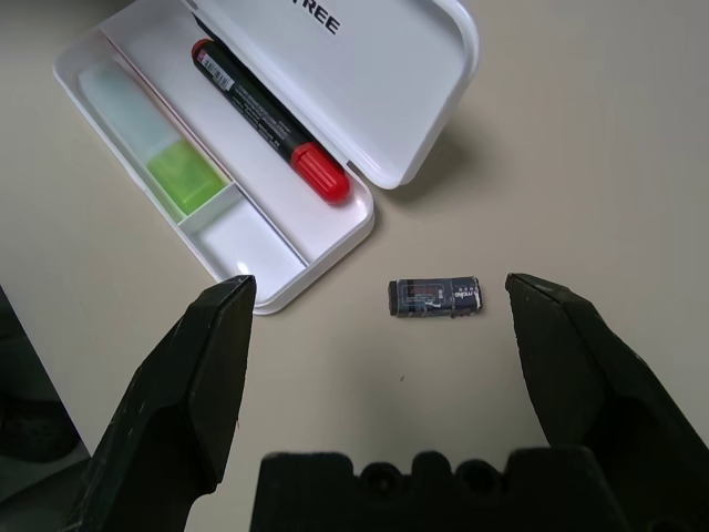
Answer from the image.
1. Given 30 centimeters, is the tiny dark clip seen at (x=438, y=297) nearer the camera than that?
Yes
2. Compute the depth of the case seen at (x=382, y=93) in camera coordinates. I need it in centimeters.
19.6 centimeters
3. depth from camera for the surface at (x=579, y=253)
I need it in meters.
0.220 meters
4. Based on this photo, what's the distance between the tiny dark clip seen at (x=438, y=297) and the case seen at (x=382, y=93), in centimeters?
9.6 centimeters
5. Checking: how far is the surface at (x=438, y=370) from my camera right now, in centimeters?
20.5 centimeters
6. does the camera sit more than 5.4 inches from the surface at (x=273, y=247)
Yes
